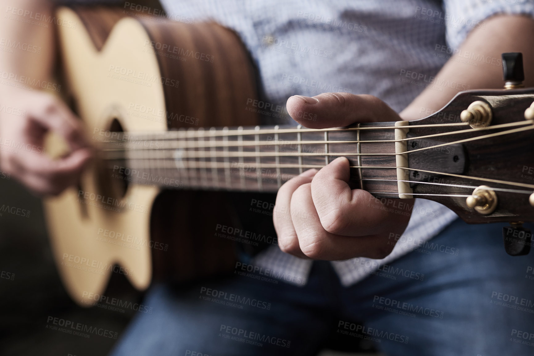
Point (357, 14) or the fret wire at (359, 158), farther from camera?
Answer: point (357, 14)
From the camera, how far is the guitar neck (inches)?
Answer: 16.9
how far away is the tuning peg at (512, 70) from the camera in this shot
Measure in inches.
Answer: 11.4
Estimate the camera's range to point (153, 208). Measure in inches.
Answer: 22.7
